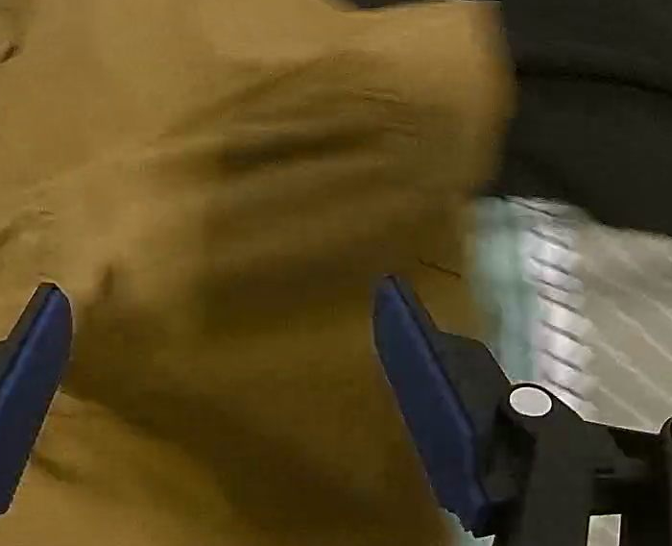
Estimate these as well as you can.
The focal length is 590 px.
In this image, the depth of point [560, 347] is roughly 22cm.
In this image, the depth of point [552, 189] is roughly 23cm.
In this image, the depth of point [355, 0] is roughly 26cm.
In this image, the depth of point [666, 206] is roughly 21cm.
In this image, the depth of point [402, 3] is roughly 25cm.
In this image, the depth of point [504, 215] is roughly 24cm.
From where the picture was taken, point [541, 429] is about 8cm away.
